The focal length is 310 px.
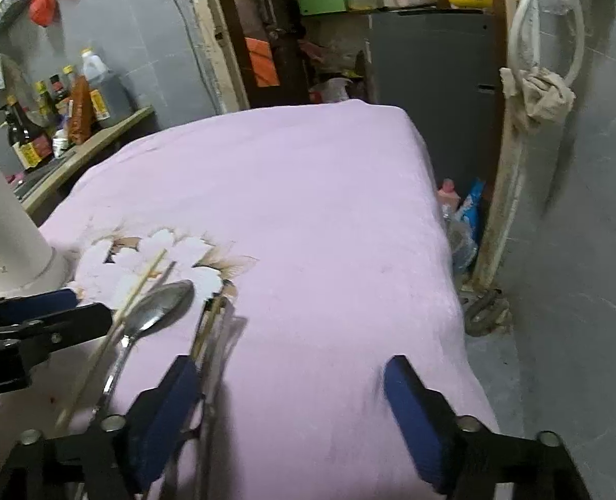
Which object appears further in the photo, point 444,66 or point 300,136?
point 444,66

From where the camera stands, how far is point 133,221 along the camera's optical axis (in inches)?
10.26

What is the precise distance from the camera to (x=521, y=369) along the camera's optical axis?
73.7cm

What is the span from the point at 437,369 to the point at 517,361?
0.93m

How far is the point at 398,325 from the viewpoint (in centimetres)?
14.5

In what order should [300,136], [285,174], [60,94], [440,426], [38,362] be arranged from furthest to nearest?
[60,94]
[300,136]
[285,174]
[38,362]
[440,426]

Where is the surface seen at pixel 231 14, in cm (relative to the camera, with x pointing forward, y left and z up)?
(62.9, 18.5, 62.5)

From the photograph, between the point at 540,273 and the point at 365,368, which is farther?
the point at 540,273

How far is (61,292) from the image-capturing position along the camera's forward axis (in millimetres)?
174

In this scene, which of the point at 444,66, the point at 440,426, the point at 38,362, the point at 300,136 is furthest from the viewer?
the point at 444,66

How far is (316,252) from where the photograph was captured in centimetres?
19.3

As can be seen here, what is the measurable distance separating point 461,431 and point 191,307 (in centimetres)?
15.4

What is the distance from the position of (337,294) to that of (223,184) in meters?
0.17

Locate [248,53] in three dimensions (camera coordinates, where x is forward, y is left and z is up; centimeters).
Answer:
(73.0, 15.3, 55.0)

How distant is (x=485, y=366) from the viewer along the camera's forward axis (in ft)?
2.62

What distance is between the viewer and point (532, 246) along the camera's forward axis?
75.9cm

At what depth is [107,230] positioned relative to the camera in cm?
25.9

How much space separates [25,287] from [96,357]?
147 mm

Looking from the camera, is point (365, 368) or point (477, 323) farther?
point (477, 323)

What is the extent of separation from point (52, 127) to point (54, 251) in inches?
31.90

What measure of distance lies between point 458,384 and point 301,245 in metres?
0.12

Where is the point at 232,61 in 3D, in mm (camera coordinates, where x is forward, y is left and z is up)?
(674, 181, 484)

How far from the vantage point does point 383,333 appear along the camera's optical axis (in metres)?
0.14
